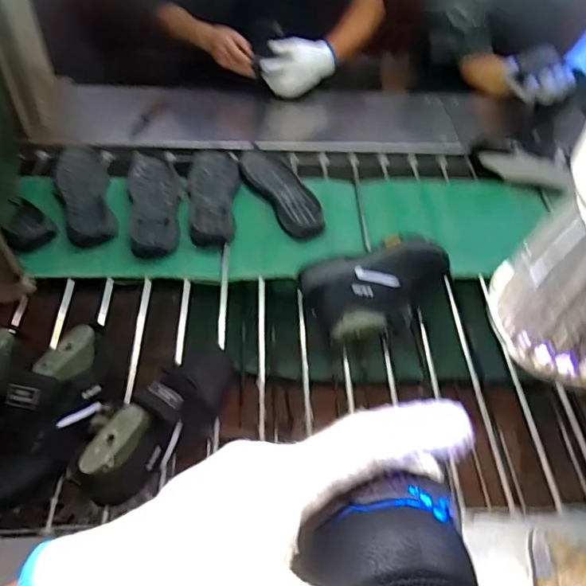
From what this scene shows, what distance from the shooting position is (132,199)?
42.06 inches

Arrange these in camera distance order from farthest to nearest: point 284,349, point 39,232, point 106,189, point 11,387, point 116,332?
point 284,349
point 106,189
point 39,232
point 116,332
point 11,387

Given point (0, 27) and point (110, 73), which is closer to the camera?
point (0, 27)

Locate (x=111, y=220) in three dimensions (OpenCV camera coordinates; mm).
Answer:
(-352, -142, 1025)

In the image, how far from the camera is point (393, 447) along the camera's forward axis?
0.23m

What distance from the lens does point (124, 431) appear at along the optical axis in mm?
662

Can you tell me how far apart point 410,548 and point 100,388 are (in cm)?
63.4

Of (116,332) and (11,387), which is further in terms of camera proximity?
(116,332)

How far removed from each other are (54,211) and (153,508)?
918 mm

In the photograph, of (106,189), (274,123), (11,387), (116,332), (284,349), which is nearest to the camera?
(11,387)

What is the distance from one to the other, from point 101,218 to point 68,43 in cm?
55.4

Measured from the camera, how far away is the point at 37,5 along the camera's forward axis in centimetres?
119.9

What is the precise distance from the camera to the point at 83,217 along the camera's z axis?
1016mm

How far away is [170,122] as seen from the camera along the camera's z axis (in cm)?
135.4

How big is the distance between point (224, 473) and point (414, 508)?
86mm

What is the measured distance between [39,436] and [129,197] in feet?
1.76

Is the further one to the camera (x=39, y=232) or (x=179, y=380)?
(x=39, y=232)

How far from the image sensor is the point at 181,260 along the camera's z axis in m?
1.00

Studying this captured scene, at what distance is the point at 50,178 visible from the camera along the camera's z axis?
1.13 meters

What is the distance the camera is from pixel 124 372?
824 millimetres

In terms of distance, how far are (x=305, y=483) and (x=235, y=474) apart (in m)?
0.04

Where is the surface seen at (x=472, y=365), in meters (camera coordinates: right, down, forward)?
(0.293, 0.119, 0.860)

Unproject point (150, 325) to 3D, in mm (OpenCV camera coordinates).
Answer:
(-244, 55, 906)
